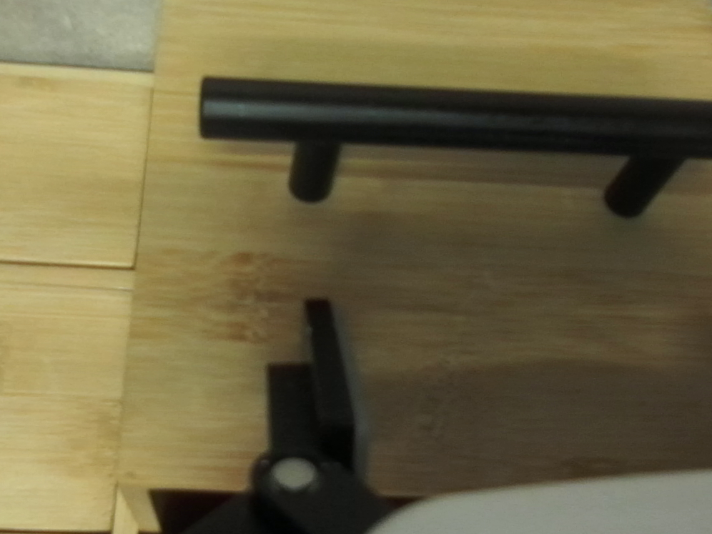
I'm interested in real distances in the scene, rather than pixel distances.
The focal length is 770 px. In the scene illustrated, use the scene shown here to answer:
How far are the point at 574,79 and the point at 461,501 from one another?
0.153 metres

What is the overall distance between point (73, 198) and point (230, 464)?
11.5 centimetres

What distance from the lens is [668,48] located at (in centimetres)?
22.2

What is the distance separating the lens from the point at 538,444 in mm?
160

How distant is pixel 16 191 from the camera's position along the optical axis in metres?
0.223

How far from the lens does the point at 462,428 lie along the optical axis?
6.26 inches

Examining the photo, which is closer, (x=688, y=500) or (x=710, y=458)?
(x=688, y=500)

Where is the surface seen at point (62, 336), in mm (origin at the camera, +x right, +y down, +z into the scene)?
(-79, 19, 201)

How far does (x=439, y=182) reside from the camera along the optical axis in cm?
18.8

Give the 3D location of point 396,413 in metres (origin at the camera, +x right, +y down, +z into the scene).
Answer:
(0.008, 0.030, 0.158)

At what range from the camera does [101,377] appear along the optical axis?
0.197 m

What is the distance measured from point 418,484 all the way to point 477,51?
0.383 feet

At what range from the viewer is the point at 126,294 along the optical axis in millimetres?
211

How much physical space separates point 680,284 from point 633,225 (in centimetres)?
1.7

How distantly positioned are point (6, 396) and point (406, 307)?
10.6 cm

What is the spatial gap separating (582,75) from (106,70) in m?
0.150

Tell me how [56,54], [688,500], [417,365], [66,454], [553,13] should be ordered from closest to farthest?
[688,500] < [417,365] < [66,454] < [553,13] < [56,54]

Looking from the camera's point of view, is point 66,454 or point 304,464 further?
point 66,454

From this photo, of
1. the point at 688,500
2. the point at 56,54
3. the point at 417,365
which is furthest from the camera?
the point at 56,54

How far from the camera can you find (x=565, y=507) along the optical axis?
82 millimetres

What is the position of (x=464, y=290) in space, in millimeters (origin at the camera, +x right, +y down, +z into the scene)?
(24, 5, 175)

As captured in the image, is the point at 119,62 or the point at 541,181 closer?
the point at 541,181

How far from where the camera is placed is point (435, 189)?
0.614 feet
